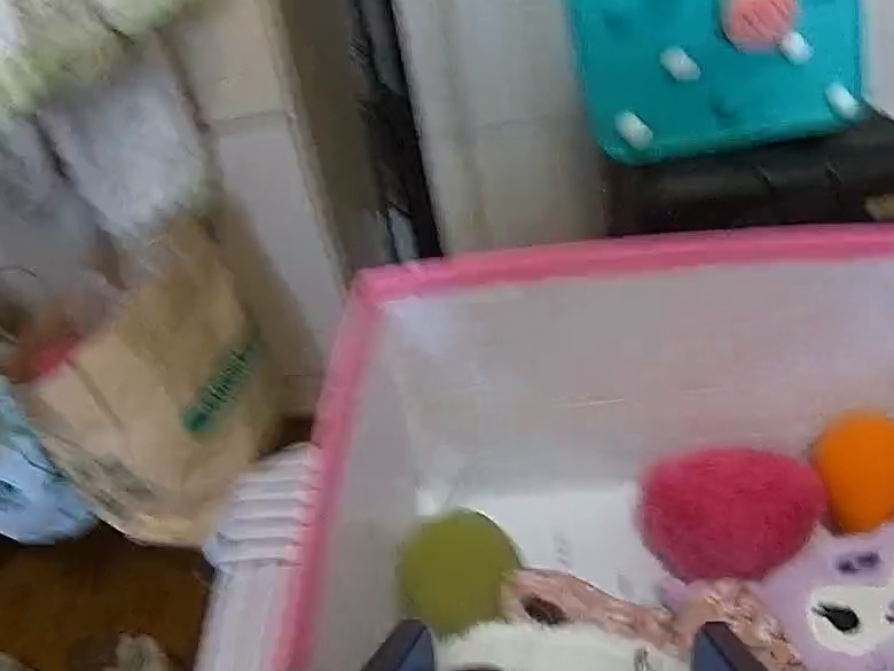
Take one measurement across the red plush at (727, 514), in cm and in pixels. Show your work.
Real size ≈ 6.7 cm
Endpoints: (637, 516), (824, 512)
Apparent size = √((824 - 637)² + (516 - 512)²) = 187 px
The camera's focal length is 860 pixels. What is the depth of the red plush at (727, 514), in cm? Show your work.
Distance from the camera = focal length · real size / apparent size = 860 · 6.7 / 187 = 30.8 cm
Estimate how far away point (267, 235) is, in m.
1.157
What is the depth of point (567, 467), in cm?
32.7
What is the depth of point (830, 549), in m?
0.252
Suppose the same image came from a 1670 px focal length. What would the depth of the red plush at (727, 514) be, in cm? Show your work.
Distance from the camera = focal length · real size / apparent size = 1670 · 6.7 / 187 = 59.8 cm
